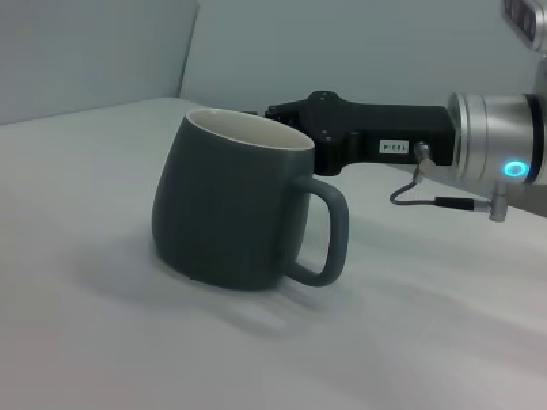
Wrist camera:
Guess how far the cup is from the lens. In cm, please. Round it.
Answer:
47cm
Quick check: width of the cup, in cm? Round it.
Answer:
12cm
